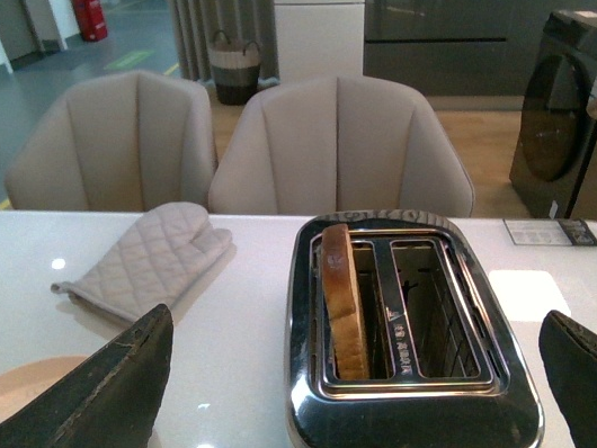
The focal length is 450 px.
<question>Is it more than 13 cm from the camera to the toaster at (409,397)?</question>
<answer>Yes</answer>
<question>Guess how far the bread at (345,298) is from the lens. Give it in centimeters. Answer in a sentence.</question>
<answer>The picture puts the bread at (345,298) at a depth of 28.1 cm.</answer>
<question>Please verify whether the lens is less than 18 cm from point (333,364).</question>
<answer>No</answer>
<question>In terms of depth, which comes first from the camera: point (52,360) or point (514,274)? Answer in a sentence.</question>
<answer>In the comparison between point (52,360) and point (514,274), the closer to the camera is point (52,360).</answer>
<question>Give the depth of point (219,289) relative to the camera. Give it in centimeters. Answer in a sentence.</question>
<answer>Looking through the camera, point (219,289) is about 61.8 cm away.</answer>
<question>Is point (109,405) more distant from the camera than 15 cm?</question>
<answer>No</answer>
